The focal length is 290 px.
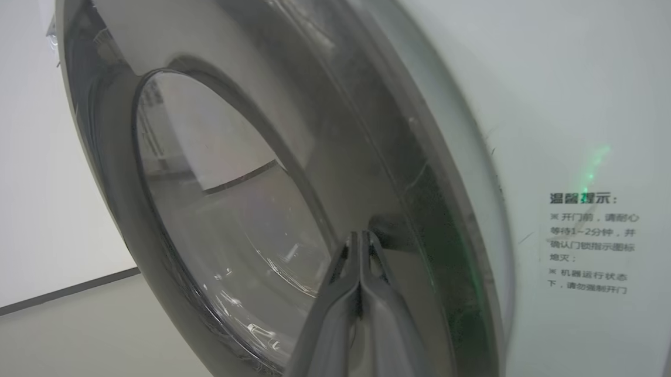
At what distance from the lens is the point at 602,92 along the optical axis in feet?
0.327

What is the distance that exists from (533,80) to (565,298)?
105mm

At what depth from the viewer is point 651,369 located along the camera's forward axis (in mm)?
117

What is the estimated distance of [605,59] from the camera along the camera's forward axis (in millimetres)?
96

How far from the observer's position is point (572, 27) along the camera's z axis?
0.099 metres

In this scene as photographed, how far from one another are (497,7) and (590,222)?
0.099 metres

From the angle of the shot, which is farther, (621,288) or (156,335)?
(156,335)

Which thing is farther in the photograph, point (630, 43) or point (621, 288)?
point (621, 288)

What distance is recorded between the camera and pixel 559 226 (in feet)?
0.403

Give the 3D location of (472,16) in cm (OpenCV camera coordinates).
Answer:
(5.8, -7.3, 11.8)

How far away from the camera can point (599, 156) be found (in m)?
0.106

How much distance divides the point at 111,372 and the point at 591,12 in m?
1.249

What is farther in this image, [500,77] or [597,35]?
[500,77]

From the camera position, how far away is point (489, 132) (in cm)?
12.8

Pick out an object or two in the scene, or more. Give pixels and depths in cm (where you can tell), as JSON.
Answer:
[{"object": "door", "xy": [221, 217]}, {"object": "printed notice", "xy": [591, 243], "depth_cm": 11.8}]

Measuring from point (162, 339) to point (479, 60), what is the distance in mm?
1163

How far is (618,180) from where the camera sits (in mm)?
105

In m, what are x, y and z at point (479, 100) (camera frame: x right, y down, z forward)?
(0.065, -0.040, 0.127)
